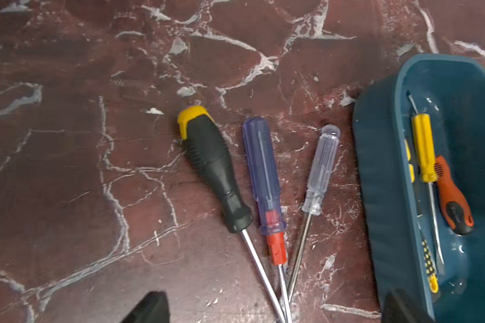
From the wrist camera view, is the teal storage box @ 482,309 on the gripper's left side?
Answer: no
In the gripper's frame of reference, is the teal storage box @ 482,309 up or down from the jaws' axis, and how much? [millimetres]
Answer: Move 199 mm down.
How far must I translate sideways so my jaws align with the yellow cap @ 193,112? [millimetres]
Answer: 54 mm to the left or so.
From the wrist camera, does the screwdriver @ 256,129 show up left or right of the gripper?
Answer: left
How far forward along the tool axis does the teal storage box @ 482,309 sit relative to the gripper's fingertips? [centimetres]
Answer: Estimated 13.3 cm.
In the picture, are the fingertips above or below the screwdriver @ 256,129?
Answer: The fingertips appear below the screwdriver @ 256,129 in the picture.
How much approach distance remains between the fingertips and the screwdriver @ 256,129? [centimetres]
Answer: 14.3 cm forward.
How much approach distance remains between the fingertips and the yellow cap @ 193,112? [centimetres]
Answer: About 12.1 cm, forward only.
